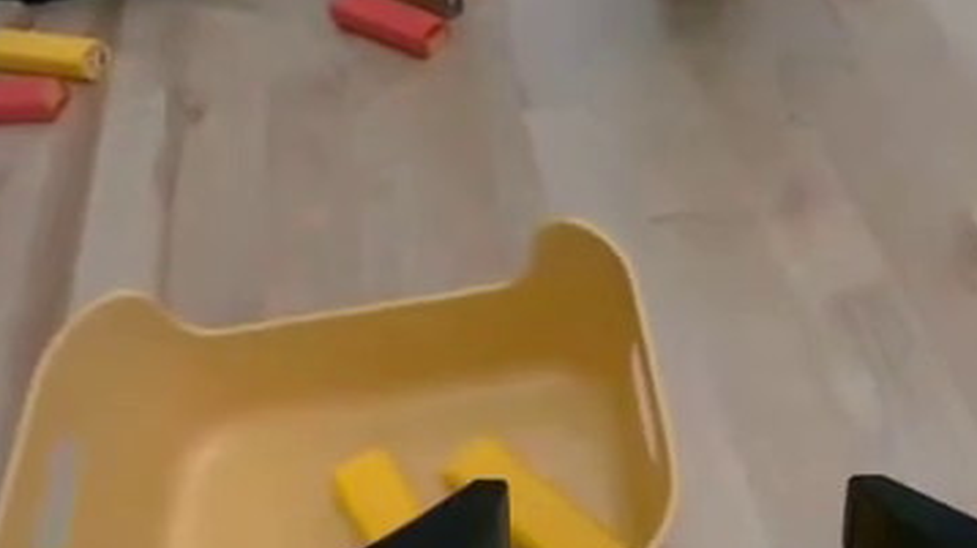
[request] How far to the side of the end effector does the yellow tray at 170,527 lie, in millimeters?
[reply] left 175 millimetres
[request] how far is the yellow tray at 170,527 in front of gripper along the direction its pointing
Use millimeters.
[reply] 194 millimetres
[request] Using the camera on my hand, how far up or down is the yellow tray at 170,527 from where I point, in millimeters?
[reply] down 122 millimetres
